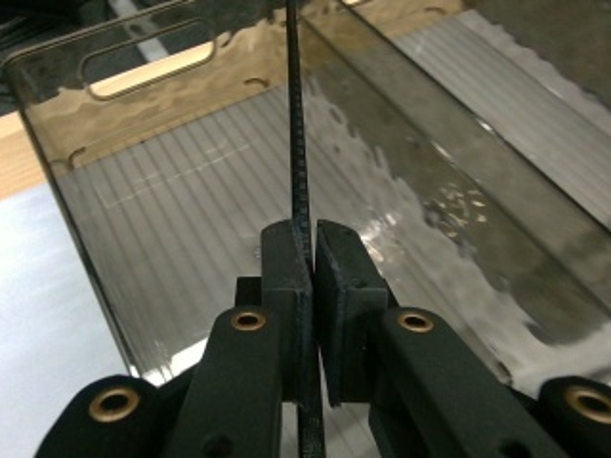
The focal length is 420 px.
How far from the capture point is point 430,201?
212 millimetres

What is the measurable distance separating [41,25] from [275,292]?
166.3cm

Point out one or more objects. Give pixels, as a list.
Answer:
- chopstick [298,144]

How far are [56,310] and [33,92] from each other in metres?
0.122

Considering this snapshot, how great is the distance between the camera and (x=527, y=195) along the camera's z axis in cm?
19.3

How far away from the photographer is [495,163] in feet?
0.657

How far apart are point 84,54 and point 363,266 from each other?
0.221m

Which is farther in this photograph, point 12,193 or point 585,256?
point 12,193

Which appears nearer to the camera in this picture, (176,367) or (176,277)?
(176,367)

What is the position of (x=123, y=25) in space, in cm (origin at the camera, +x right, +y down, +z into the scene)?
(-10.2, -11.4, 22.3)

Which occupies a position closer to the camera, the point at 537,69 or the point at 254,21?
the point at 254,21

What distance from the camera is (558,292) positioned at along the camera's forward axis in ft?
0.564

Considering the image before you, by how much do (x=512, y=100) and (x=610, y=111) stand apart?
0.064m

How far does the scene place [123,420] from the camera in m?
0.052

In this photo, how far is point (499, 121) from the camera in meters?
0.308

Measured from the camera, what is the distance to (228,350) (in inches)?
2.49

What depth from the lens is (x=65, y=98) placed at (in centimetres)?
23.5

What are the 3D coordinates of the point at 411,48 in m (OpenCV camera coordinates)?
(0.085, -0.145, 0.341)
